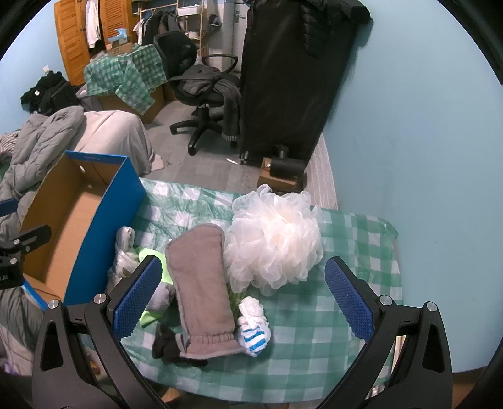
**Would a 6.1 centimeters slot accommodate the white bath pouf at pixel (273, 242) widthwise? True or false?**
False

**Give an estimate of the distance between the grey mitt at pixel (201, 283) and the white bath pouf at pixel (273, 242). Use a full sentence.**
In the real scene, the grey mitt at pixel (201, 283) and the white bath pouf at pixel (273, 242) are separated by 11.0 centimeters, point to point.

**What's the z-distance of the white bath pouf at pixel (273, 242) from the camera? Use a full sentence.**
The camera sees the white bath pouf at pixel (273, 242) at a depth of 22.6 centimeters.

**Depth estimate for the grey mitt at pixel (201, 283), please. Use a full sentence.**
The distance from the camera to the grey mitt at pixel (201, 283) is 23.9 centimeters.

